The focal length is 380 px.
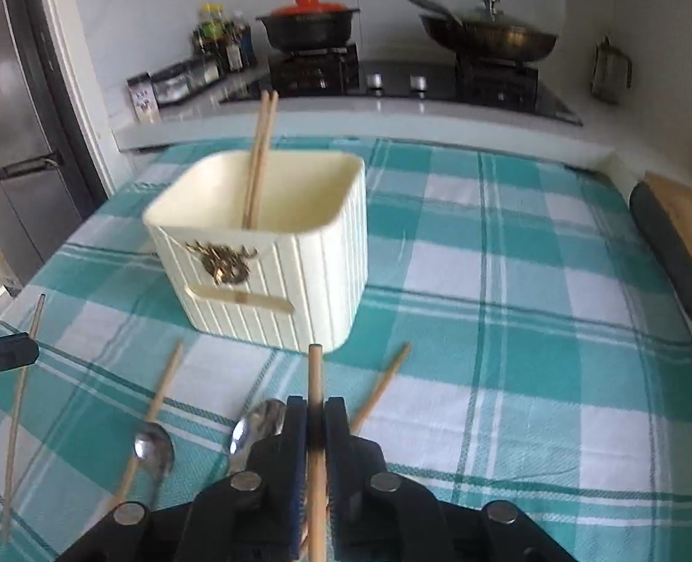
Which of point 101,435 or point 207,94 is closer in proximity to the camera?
point 101,435

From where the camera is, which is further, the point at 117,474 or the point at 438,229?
the point at 438,229

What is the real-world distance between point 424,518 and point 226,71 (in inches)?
47.76

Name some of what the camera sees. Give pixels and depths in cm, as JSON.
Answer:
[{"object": "holder", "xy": [271, 251], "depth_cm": 24.6}]

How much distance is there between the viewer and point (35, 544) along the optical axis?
0.170 metres

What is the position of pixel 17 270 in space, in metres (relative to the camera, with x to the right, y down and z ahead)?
(-1.454, -0.076, 1.216)

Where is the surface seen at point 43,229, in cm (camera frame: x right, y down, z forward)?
(-97.9, -19.2, 94.1)

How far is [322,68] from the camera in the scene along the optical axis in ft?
2.574

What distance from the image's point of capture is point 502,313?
1.117ft

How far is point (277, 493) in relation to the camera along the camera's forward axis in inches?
2.71

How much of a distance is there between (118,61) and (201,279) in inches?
30.71

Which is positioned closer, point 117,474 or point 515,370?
point 117,474

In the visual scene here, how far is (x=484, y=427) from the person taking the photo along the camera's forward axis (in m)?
0.260

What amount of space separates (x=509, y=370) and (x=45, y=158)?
1.108 m

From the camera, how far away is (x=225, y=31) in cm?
92.8

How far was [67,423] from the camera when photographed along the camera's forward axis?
0.262m

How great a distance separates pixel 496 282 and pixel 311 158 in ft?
0.724

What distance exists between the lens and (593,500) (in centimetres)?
20.1
